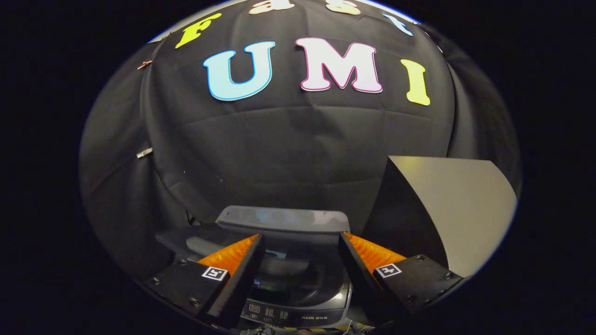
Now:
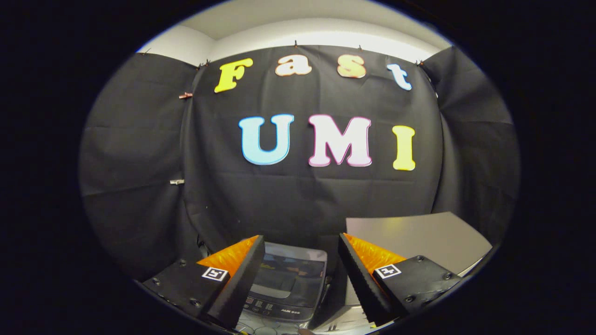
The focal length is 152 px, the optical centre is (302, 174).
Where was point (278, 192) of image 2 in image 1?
[264, 132]
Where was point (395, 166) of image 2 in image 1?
[409, 98]
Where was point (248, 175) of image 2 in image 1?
[221, 117]
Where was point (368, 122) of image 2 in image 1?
[372, 49]
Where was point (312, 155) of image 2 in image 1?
[305, 78]
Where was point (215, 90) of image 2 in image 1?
[176, 46]
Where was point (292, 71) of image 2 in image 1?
[270, 9]
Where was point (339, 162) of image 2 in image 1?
[342, 85]
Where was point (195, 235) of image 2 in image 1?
[182, 210]
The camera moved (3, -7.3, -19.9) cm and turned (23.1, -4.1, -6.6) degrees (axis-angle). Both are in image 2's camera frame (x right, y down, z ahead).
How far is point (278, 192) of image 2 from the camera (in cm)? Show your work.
In image 1: (264, 132)
Lens distortion: too large to triangulate
Depth by eye ~ 81.3 cm
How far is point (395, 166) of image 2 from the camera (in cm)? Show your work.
In image 1: (409, 98)
Lens distortion: too large to triangulate
Depth by eye ~ 75.3 cm
